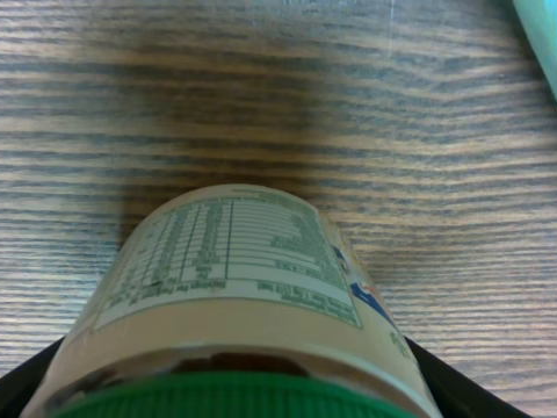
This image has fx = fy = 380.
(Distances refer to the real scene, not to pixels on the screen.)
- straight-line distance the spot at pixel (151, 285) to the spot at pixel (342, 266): 3.8 centimeters
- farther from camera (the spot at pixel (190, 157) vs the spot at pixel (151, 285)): The spot at pixel (190, 157)
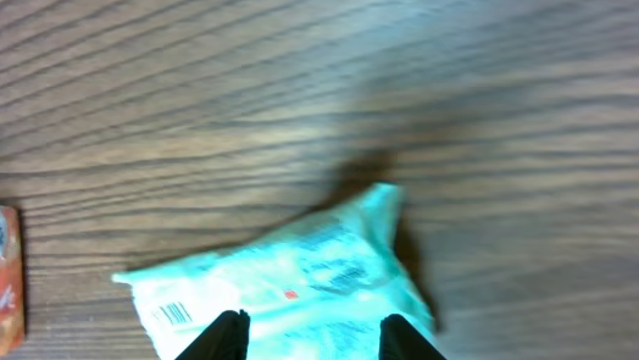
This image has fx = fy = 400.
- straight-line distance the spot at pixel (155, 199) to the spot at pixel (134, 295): 4.2 centimeters
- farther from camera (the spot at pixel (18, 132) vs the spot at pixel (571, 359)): The spot at pixel (18, 132)
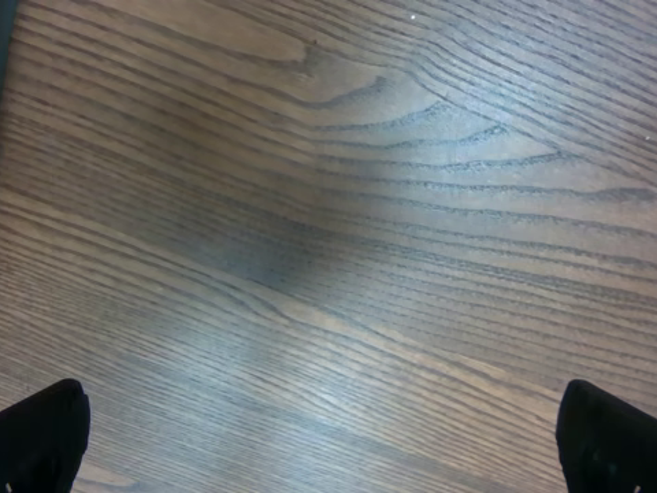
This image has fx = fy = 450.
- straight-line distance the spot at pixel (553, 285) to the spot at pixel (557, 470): 12.5 centimeters
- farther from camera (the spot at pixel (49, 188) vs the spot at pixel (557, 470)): The spot at pixel (557, 470)
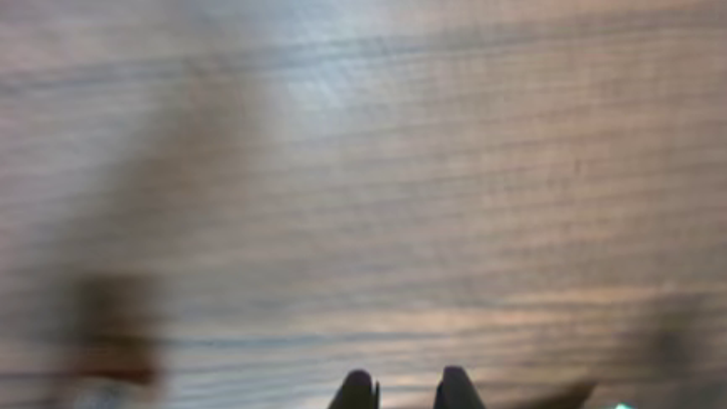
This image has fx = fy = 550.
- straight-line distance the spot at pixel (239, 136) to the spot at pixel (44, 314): 8.4 centimeters
